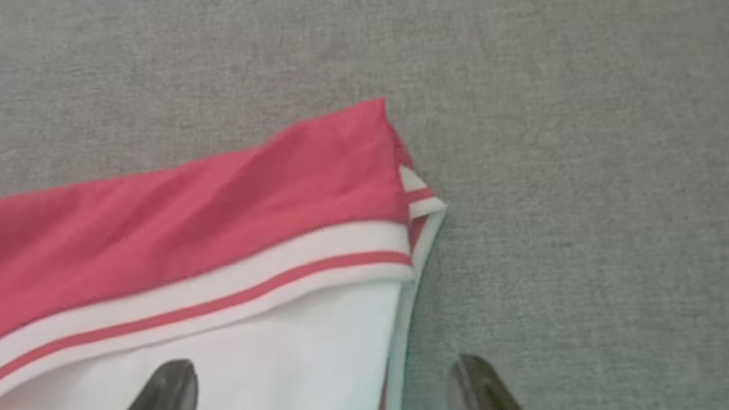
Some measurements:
Operator: Could you estimate how far the surface at 164,205 is from the camera, in millimeters? Leave out the unit.
Robot: 180
Operator: Work out how much farther the surface at 500,182 lies from the camera than the surface at 361,359 does. I need it in millimeters. Leave out the unit.
Robot: 42
Operator: Depth reading at the surface at 511,317, in millimeters? Leave out the unit.
Robot: 173
Operator: How far are the surface at 164,205 and the surface at 361,359 from each other, in millimeters? Leave out the unit.
Robot: 74
Operator: Quick sanity check: the surface at 724,48 more than 90 mm out from the camera? Write 1 for yes and 0 for no.
Robot: 1
Operator: Need depth of the surface at 454,5 from the camera. I need it in millimeters. Leave out the unit.
Robot: 233
